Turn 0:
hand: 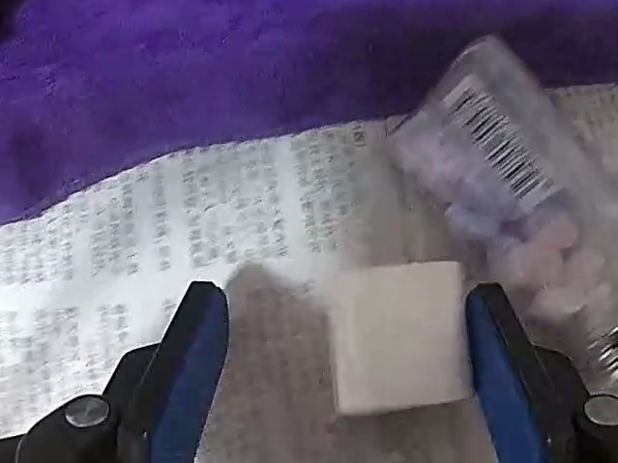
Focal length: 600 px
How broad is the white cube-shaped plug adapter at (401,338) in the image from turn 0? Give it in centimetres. 2.6
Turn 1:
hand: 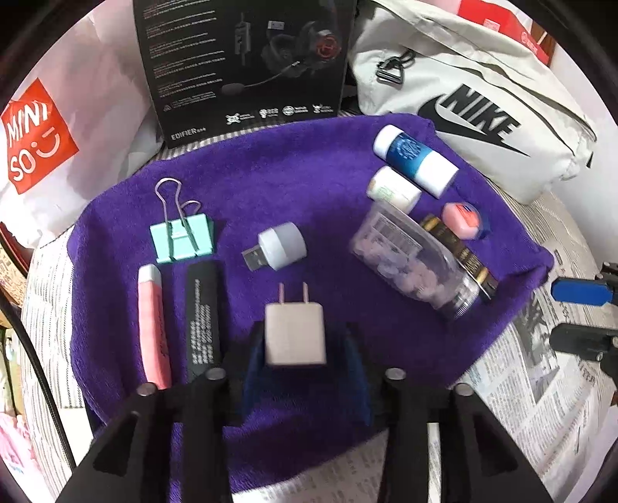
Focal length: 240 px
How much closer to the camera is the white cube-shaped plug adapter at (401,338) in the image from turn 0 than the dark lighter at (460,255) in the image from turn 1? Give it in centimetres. 3.8
